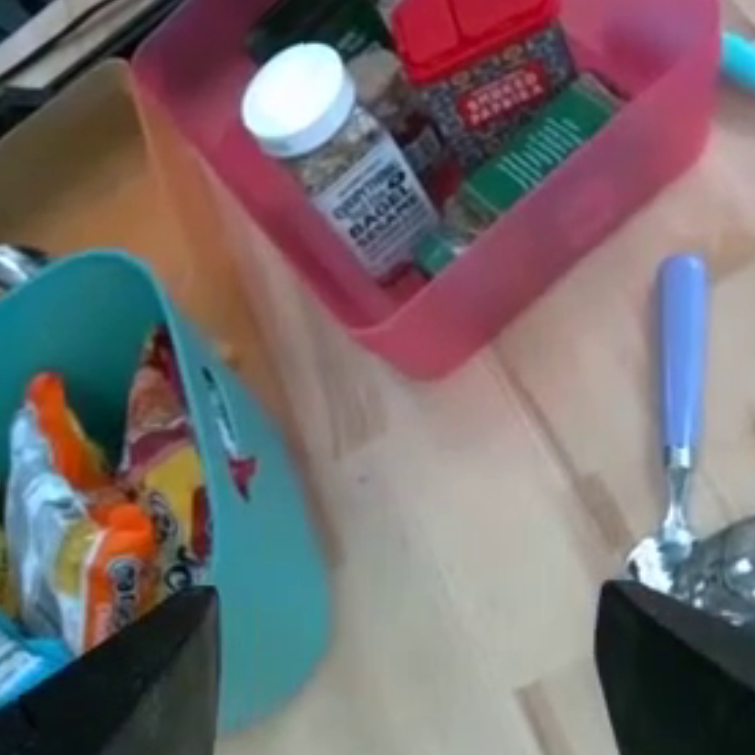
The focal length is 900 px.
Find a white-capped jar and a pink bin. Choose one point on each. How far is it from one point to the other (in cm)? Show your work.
White-capped jar: at (313, 129), depth ≈ 33.9 cm
Pink bin: at (422, 324), depth ≈ 36.6 cm
Difference in the image plane ≈ 8.2 cm
Depth difference = 36.6 - 33.9 = 2.7 cm
Straight-line distance = sqrt(difference in the image plane^2 + depth difference^2) = sqrt(8.2^2 + 2.7^2) = 8.6 cm
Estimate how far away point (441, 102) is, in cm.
37.6
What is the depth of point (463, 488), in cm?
38.2
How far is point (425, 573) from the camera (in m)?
0.378
